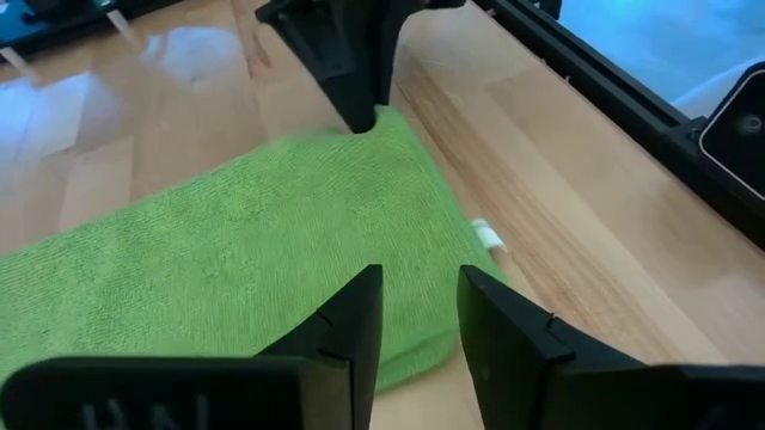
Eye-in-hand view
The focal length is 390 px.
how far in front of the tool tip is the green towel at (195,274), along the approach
3.5 in.
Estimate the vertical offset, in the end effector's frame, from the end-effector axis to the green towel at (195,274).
1.8 in down.
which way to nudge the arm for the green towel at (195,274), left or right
Left.
